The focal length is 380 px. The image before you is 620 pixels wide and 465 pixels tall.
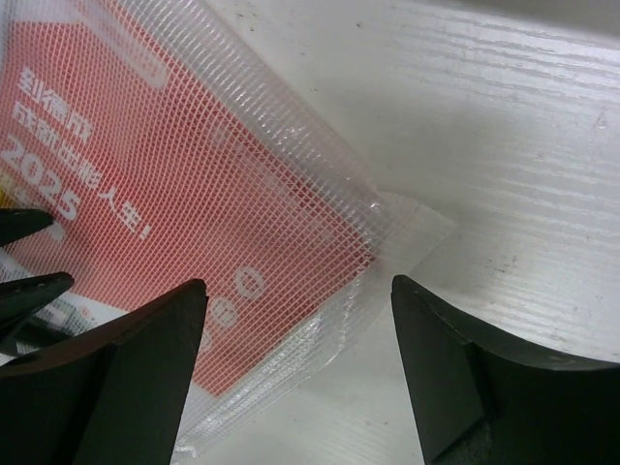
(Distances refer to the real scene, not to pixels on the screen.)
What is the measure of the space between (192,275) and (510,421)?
0.567ft

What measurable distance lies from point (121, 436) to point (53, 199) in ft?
0.633

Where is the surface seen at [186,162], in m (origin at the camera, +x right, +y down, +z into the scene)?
(-0.060, -0.035, 0.182)

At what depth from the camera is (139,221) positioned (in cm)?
20.7

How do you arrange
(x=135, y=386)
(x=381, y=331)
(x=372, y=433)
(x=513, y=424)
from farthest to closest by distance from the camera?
(x=372, y=433), (x=381, y=331), (x=135, y=386), (x=513, y=424)

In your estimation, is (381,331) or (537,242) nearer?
(537,242)

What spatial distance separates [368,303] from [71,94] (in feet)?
0.601

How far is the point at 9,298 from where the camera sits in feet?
0.626

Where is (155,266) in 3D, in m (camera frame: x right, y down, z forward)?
(-0.087, 0.018, 0.213)

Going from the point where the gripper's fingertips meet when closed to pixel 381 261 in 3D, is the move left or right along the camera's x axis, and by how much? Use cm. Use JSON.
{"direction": "right", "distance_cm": 3.5}

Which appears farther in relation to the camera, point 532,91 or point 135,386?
point 532,91

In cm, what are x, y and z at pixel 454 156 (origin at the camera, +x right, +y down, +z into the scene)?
(5.4, -3.0, 14.3)

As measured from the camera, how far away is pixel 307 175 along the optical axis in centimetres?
16.5

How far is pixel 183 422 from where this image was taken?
247mm

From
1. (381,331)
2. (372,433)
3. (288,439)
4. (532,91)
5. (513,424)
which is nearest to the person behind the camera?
(513,424)

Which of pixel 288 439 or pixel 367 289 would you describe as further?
pixel 288 439

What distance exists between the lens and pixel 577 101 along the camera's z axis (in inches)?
4.92

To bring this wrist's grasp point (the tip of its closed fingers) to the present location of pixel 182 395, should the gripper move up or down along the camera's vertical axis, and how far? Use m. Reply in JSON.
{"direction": "down", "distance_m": 0.032}

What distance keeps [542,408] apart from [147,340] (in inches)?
3.38

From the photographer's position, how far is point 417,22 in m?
0.134

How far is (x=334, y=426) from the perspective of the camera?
20.5cm

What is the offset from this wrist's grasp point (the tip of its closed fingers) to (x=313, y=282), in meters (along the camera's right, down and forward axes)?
(0.006, 0.003, 0.030)

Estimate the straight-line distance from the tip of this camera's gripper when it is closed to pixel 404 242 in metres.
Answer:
0.048

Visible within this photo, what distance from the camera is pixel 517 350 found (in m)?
0.075

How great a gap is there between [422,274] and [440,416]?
74mm

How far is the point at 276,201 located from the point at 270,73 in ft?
0.176

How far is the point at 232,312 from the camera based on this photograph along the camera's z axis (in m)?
0.203
